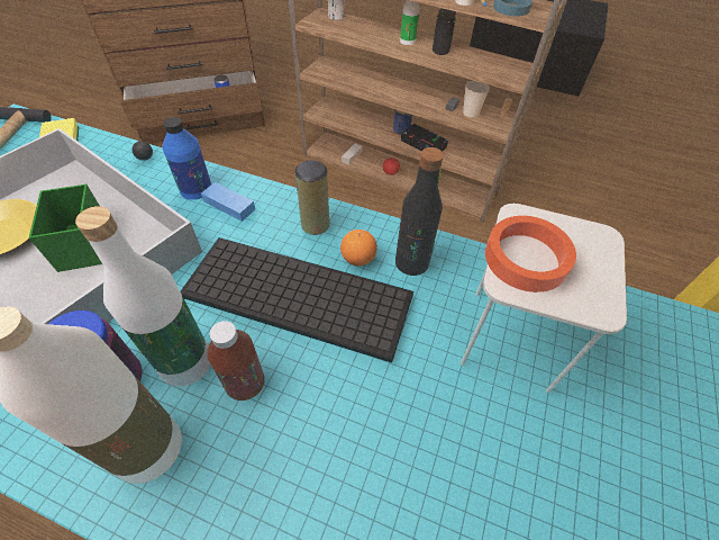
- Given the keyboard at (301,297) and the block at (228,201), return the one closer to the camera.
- the keyboard
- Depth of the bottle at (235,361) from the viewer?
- 53.8 centimetres
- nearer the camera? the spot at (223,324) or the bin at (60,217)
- the spot at (223,324)
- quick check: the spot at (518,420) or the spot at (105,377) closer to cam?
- the spot at (105,377)
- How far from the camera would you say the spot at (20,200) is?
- 81.4 centimetres
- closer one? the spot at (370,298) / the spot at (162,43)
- the spot at (370,298)
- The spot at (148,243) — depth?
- 78.6 centimetres
